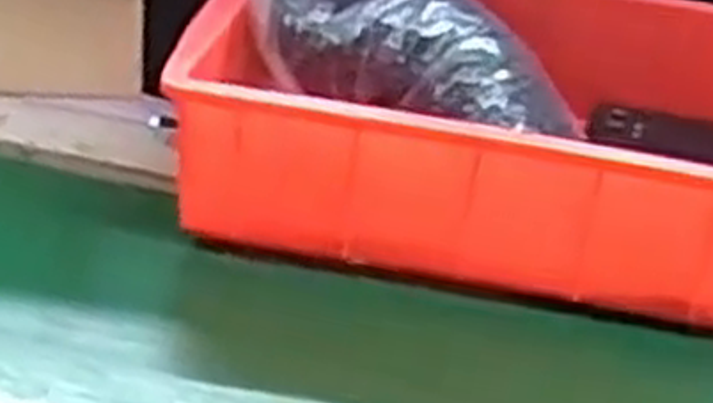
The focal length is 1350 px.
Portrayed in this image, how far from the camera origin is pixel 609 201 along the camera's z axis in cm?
59.6

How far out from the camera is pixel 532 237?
60.7 cm

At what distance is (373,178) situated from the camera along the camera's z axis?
24.10 inches

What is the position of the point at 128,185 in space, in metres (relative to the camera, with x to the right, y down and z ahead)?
(-0.115, -0.008, 0.685)

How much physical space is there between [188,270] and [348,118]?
12.4 centimetres

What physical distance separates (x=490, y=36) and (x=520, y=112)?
1.69 inches

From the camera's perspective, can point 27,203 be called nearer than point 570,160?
No

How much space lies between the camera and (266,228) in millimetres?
626

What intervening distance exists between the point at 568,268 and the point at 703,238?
6.2 cm

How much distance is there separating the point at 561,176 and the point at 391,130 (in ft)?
0.260

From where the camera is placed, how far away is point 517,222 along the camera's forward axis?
607mm

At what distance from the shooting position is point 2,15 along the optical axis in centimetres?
73.3

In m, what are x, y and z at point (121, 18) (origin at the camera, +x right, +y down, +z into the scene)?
(-0.128, -0.100, 0.750)

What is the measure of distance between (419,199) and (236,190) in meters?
0.084

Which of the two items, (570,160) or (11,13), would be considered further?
(11,13)

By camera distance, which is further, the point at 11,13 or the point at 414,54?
the point at 11,13

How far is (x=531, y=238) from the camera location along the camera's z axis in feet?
1.991

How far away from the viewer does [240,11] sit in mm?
682

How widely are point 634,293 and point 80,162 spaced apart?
0.289 metres

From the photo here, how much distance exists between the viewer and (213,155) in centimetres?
61.7

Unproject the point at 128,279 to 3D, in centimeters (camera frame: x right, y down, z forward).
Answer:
(-11.3, 3.9, 67.1)
